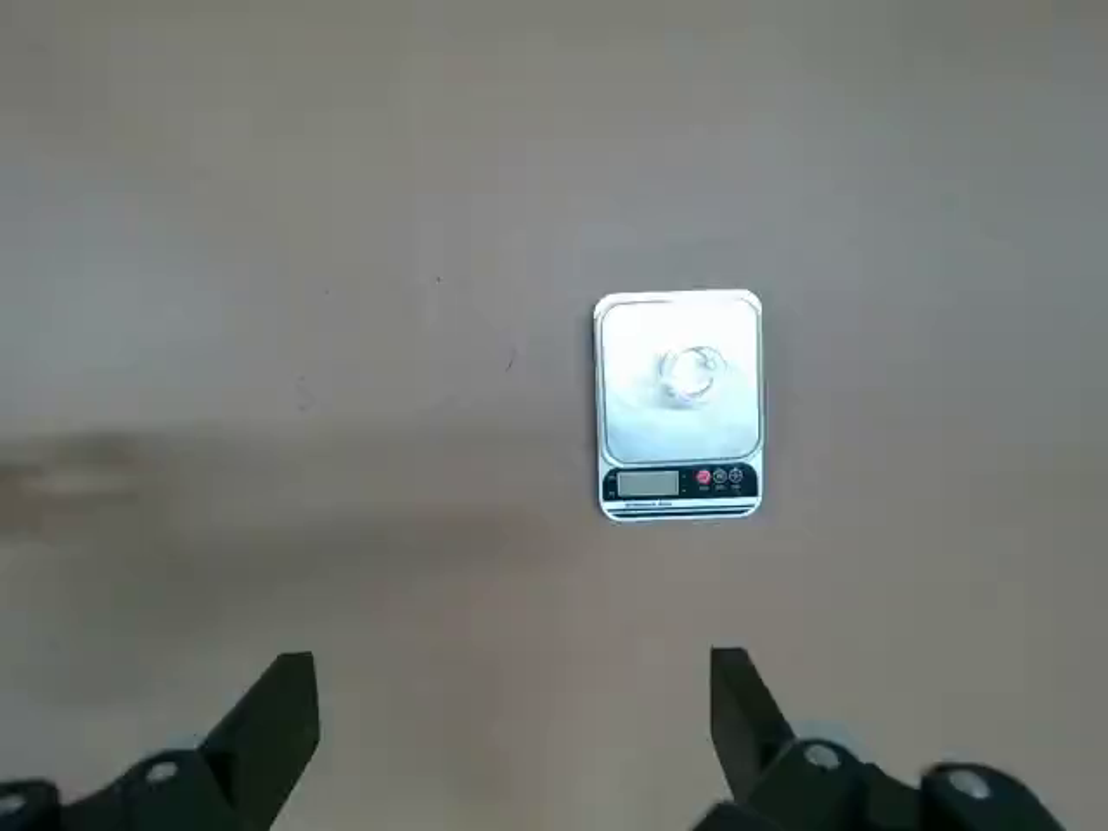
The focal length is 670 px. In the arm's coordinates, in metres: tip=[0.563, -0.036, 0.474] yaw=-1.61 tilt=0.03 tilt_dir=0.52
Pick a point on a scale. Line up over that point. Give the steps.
Scale: pixel (679, 354)
Where the gripper would land: (556, 430)
Offset right in the image ≈ 0.107 m
Offset up in the image ≈ 0.069 m
Image right, in the arm's axes = (cos(yaw), sin(yaw)) = (cos(-1.61), sin(-1.61)) = (-0.039, -0.999)
Image up, in the arm's axes = (-sin(yaw), cos(yaw)) = (0.999, -0.039)
Move = offset right × image right + offset up × image up = 0.107 × (-0.039, -0.999) + 0.069 × (0.999, -0.039) = (0.065, -0.110) m
Target = tip + move = (0.563, -0.036) + (0.065, -0.110) = (0.628, -0.146) m
Length of the move = √(0.065² + (-0.110)²) = 0.128 m
Lined up before moving (within 0.02 m)? 0.128 ≥ 0.02, so no
